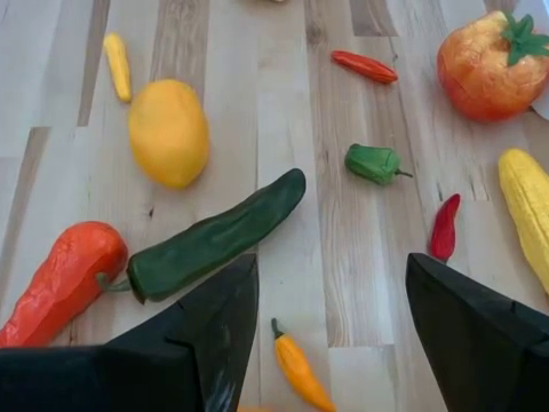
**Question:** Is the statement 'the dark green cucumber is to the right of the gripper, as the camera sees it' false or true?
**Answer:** false

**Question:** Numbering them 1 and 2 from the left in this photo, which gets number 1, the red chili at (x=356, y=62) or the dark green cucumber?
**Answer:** the dark green cucumber

